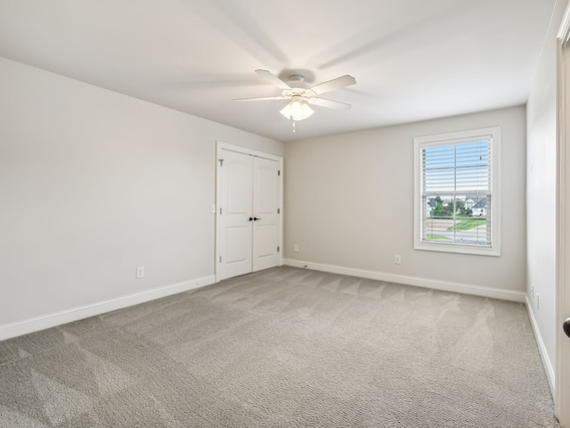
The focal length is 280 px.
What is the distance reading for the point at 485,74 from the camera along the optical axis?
2659 millimetres

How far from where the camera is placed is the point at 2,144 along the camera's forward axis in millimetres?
2605

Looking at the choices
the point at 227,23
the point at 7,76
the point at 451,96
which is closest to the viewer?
the point at 227,23

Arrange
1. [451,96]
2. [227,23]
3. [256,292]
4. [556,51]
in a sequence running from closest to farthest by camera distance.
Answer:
[556,51] → [227,23] → [451,96] → [256,292]

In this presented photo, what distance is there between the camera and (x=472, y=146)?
3.78 m

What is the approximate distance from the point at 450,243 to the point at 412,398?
278 cm

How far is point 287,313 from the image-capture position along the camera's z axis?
3203mm

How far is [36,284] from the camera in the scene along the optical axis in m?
2.80

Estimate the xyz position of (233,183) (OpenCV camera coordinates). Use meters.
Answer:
(-0.84, -0.50, 4.75)

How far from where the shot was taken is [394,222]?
4.40 m

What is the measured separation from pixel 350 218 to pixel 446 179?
1586 mm

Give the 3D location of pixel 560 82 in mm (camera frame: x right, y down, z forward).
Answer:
(1563, -744, 1542)

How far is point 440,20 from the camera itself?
75.7 inches

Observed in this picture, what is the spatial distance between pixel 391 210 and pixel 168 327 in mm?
3441

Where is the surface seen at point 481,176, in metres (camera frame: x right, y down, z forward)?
(2.65, -0.50, 3.71)

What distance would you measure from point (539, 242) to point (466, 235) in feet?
5.14

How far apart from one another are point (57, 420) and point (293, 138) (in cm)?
478

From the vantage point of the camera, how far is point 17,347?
248 cm

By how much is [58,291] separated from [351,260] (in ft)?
12.9

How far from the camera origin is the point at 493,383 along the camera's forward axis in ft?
6.17

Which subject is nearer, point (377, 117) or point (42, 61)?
point (42, 61)

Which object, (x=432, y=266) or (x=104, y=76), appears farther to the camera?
(x=432, y=266)

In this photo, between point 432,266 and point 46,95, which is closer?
point 46,95
